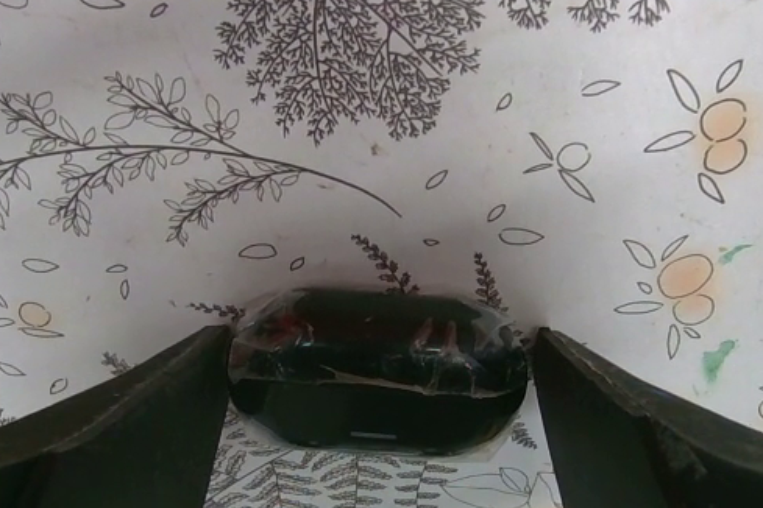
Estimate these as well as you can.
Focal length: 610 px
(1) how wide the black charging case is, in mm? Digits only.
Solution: 34
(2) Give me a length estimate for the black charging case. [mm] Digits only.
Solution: 63
